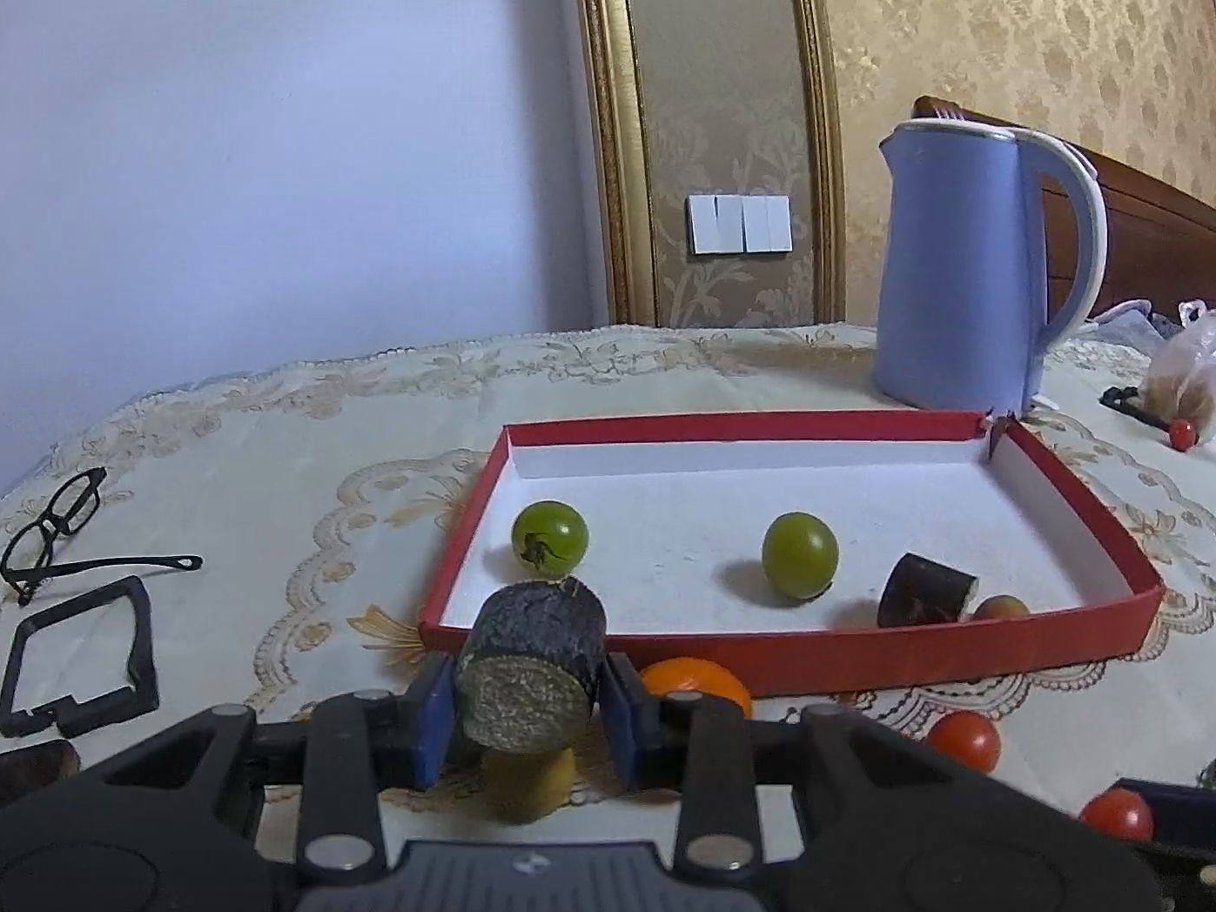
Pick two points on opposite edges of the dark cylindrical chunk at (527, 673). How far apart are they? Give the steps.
True span: about 4.2 cm
Endpoints: (509, 751), (549, 581)
Span in the image = sqrt((549 - 509)^2 + (751 - 581)^2) = 175 px
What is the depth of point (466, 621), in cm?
26.8
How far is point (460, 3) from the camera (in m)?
0.75
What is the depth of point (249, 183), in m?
0.82
